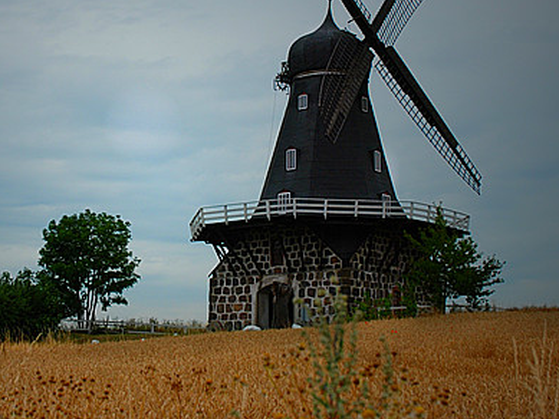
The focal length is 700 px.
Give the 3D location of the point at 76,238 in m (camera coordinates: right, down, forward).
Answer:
(-10.86, 1.61, 36.97)

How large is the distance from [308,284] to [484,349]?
1291 cm

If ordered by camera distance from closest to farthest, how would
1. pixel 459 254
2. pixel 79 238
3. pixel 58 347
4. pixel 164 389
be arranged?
pixel 164 389 < pixel 58 347 < pixel 459 254 < pixel 79 238

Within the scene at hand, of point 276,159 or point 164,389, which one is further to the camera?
point 276,159

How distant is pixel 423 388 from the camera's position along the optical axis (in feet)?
22.5

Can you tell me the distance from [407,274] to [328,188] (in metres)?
3.81

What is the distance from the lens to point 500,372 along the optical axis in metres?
8.57

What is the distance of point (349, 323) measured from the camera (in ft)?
8.85

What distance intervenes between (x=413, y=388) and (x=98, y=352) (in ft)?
31.4

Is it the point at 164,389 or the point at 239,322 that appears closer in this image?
the point at 164,389

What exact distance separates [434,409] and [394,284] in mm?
20390

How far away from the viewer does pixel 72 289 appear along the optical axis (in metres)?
37.2

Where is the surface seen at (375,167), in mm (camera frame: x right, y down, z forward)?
(3363, -1523, 25654)

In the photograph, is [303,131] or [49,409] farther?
[303,131]

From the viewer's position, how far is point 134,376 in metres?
8.39

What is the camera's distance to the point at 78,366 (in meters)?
10.4

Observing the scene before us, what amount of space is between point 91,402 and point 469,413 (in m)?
3.09

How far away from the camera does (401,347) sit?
37.2 feet

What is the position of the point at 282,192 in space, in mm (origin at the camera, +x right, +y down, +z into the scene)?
(68, -589, 25090)

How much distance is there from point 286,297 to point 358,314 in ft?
76.1

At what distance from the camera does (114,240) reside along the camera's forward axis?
38006mm

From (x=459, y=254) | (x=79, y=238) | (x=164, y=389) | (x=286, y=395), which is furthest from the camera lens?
(x=79, y=238)

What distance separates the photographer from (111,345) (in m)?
17.0
